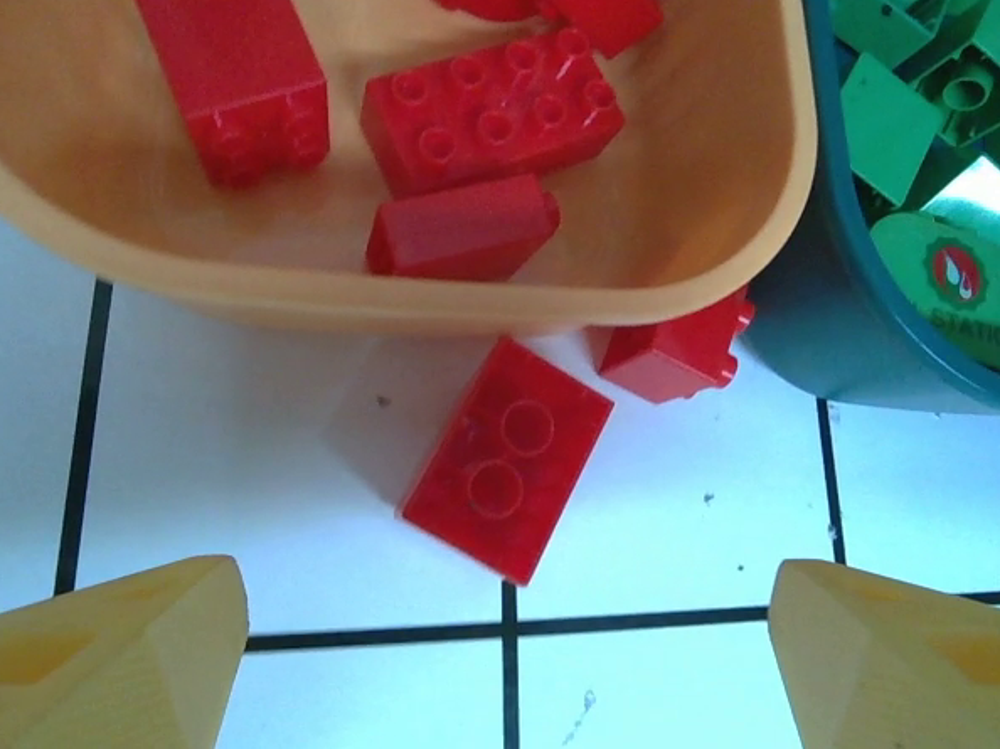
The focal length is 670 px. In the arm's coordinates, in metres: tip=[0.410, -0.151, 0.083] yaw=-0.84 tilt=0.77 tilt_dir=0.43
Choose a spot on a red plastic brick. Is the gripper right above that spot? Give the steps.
Red plastic brick: pixel (492, 492)
Going straight down, the gripper lands at: (422, 566)
Error right in the image ~ 0.012 m
Error up in the image ~ 0.016 m
Image right, in the arm's axes = (cos(yaw), sin(yaw)) = (cos(-0.84), sin(-0.84)) = (0.667, -0.745)
Image up, in the arm's axes = (-sin(yaw), cos(yaw)) = (0.745, 0.667)
Move = error right * image right + error up * image up = 0.012 * (0.667, -0.745) + 0.016 * (0.745, 0.667) = (0.020, 0.002) m
Goal = tip + move = (0.410, -0.151) + (0.020, 0.002) = (0.430, -0.149) m
Length of the move = sqrt(0.020**2 + 0.002**2) = 0.02010 m
Lined up (within 0.02 m)? 0.02010 >= 0.02, so no
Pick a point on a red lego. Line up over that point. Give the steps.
Red lego: pixel (526, 105)
Going straight down, the gripper lands at: (422, 566)
Error right in the image ~ 0.019 m
Error up in the image ~ 0.112 m
Image right, in the arm's axes = (cos(yaw), sin(yaw)) = (cos(-0.84), sin(-0.84)) = (0.667, -0.745)
Image up, in the arm's axes = (-sin(yaw), cos(yaw)) = (0.745, 0.667)
Move = error right * image right + error up * image up = 0.019 * (0.667, -0.745) + 0.112 * (0.745, 0.667) = (0.096, 0.061) m
Goal = tip + move = (0.410, -0.151) + (0.096, 0.061) = (0.506, -0.090) m
Length of the move = sqrt(0.096**2 + 0.061**2) = 0.114 m
Lined up to begin with (within 0.02 m)? 0.114 >= 0.02, so no
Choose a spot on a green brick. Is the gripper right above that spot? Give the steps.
Green brick: pixel (893, 125)
Going straight down, the gripper lands at: (422, 566)
Error right in the image ~ 0.126 m
Error up in the image ~ 0.119 m
Image right, in the arm's axes = (cos(yaw), sin(yaw)) = (cos(-0.84), sin(-0.84)) = (0.667, -0.745)
Image up, in the arm's axes = (-sin(yaw), cos(yaw)) = (0.745, 0.667)
Move = error right * image right + error up * image up = 0.126 * (0.667, -0.745) + 0.119 * (0.745, 0.667) = (0.173, -0.014) m
Goal = tip + move = (0.410, -0.151) + (0.173, -0.014) = (0.583, -0.165) m
Length of the move = sqrt(0.173**2 + (-0.014)**2) = 0.174 m
Lined up (within 0.02 m)? 0.174 >= 0.02, so no
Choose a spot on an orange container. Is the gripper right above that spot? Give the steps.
Orange container: pixel (76, 150)
Going straight down, the gripper lands at: (422, 566)
Error right in the image ~ -0.077 m
Error up in the image ~ 0.081 m
Image right, in the arm's axes = (cos(yaw), sin(yaw)) = (cos(-0.84), sin(-0.84)) = (0.667, -0.745)
Image up, in the arm's axes = (-sin(yaw), cos(yaw)) = (0.745, 0.667)
Move = error right * image right + error up * image up = -0.077 * (0.667, -0.745) + 0.081 * (0.745, 0.667) = (0.009, 0.111) m
Goal = tip + move = (0.410, -0.151) + (0.009, 0.111) = (0.419, -0.040) m
Length of the move = sqrt(0.009**2 + 0.111**2) = 0.111 m
Lined up (within 0.02 m)? 0.111 >= 0.02, so no
